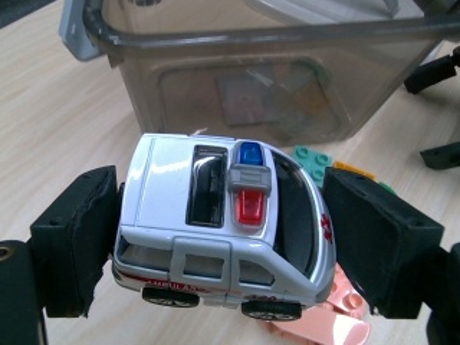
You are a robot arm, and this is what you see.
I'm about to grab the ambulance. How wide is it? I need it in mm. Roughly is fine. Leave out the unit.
57
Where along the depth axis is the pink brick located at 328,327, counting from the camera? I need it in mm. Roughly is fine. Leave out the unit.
177
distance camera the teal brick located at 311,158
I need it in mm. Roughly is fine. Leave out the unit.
253
